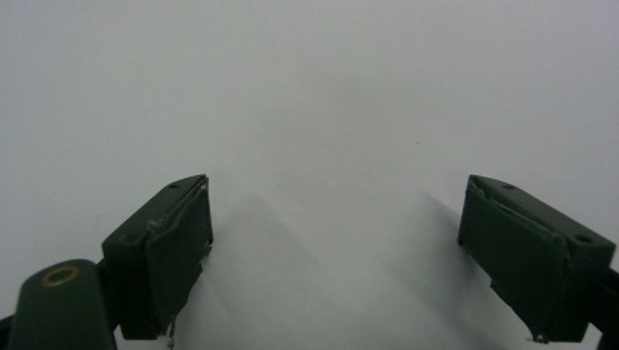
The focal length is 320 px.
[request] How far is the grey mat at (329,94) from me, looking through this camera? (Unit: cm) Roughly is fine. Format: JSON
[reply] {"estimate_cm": 13}
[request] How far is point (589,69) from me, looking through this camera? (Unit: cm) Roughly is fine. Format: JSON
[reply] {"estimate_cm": 14}
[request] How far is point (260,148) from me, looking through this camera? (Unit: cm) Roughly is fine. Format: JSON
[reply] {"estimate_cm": 12}
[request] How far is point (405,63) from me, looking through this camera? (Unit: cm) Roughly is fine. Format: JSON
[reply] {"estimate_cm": 14}
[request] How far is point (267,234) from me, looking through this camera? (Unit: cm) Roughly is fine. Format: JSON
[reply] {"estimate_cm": 10}
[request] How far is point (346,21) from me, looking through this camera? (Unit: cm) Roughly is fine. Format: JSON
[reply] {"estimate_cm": 16}
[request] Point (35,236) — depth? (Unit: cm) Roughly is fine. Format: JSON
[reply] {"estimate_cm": 10}
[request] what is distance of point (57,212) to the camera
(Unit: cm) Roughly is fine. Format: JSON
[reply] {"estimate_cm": 11}
